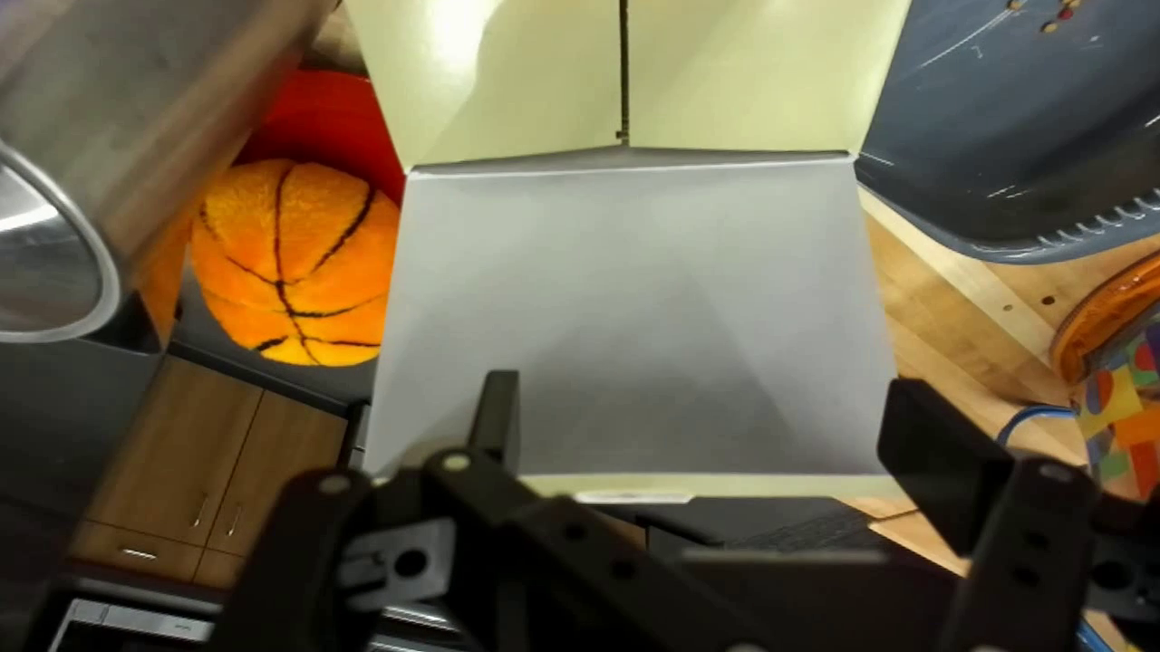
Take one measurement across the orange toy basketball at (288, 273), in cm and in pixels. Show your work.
Actual size ≈ 12.5 cm
Edges: (275, 360), (305, 163)
Size in the image = √((305 − 275)² + (360 − 163)²) = 199 px
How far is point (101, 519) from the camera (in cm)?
185.5
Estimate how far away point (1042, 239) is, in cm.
37.6
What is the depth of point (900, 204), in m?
0.387
